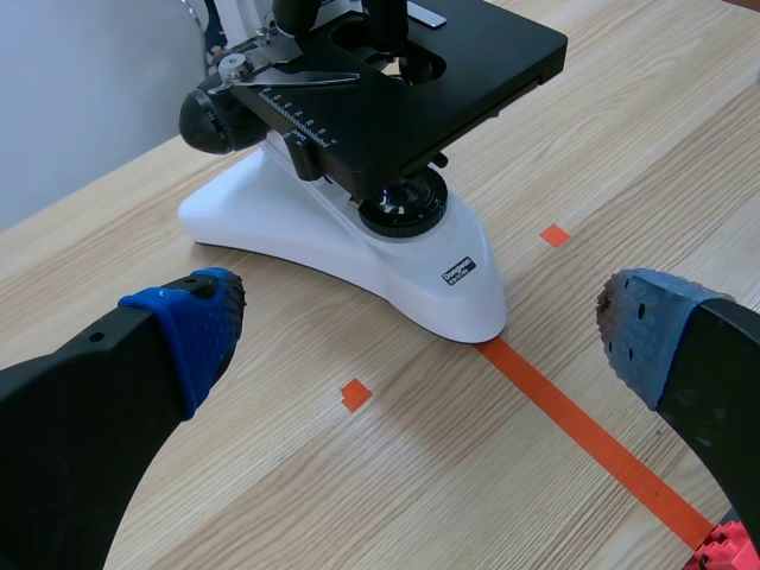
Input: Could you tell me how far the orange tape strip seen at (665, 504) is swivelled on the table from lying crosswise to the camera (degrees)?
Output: 51
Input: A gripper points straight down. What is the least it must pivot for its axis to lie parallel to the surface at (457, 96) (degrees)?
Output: 87
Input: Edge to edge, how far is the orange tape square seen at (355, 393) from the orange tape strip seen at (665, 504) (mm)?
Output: 86
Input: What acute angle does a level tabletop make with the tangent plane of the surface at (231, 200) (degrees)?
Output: 24
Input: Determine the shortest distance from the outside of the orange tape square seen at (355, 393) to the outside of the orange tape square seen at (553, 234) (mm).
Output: 195
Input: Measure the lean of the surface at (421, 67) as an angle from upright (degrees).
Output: 4
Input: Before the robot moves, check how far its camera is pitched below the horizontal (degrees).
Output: 55
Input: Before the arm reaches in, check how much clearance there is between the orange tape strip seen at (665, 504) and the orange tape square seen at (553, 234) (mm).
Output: 102
